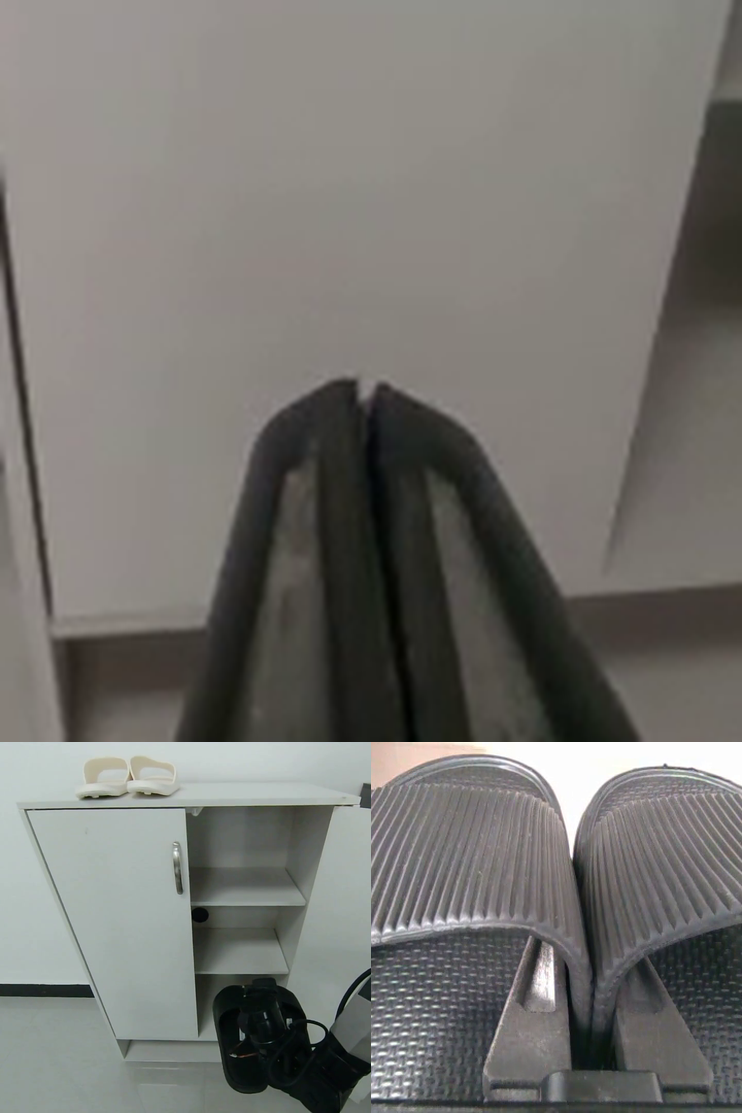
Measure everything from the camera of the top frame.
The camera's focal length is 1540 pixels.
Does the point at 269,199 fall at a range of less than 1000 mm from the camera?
yes
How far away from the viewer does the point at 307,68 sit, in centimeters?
about 46.2 cm
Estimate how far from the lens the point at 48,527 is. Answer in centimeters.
about 54.6 cm
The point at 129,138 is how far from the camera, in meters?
about 0.462 m
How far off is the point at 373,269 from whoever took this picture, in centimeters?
about 51.0 cm
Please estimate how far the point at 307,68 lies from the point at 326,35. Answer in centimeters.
about 1.1 cm
